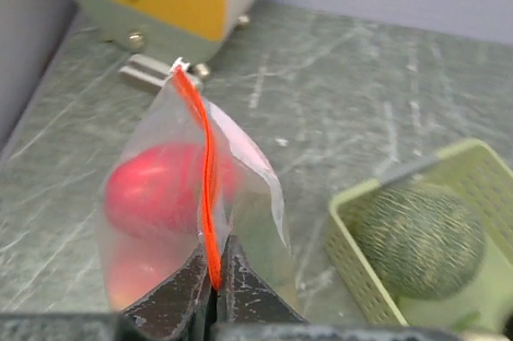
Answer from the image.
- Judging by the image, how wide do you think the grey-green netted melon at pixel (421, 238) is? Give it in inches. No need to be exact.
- 4in.
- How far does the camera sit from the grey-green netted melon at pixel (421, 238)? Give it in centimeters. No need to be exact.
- 37cm.
